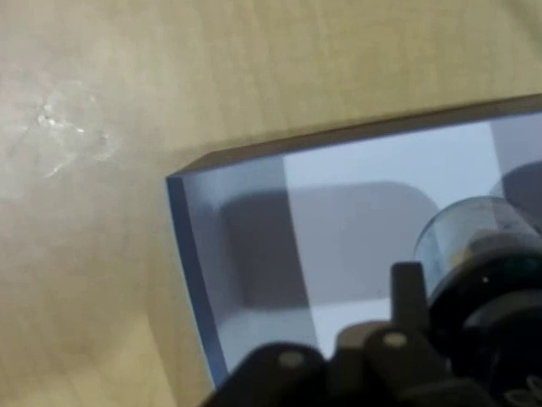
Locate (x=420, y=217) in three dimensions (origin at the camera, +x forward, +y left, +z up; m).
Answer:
(0.284, -0.063, -0.006)

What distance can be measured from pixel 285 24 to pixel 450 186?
93mm

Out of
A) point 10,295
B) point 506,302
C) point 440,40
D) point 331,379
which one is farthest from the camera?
point 10,295

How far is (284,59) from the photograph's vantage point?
0.28 m

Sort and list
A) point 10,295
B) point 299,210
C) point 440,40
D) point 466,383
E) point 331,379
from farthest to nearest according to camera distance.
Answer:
1. point 10,295
2. point 299,210
3. point 440,40
4. point 331,379
5. point 466,383

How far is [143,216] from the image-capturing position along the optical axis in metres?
0.31

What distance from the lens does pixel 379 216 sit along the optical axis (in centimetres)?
28.6

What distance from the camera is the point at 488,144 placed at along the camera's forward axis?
273 millimetres

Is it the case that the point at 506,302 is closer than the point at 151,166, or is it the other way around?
the point at 506,302

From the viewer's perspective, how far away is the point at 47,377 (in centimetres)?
32.9

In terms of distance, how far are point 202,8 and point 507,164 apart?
0.451ft

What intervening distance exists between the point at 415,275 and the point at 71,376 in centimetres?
22.2

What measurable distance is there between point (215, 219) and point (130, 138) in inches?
1.88

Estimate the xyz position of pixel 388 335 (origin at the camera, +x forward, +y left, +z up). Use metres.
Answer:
(0.123, -0.021, -0.024)

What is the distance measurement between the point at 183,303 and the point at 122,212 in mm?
47

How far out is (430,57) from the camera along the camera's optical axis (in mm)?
272

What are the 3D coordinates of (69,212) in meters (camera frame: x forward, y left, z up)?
(0.310, 0.083, -0.004)

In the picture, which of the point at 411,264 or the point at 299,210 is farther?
the point at 299,210

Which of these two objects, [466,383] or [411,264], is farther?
[411,264]

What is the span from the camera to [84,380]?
0.33 metres

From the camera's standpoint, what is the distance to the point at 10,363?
0.33m

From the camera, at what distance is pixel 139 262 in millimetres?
310

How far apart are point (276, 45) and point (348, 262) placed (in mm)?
94
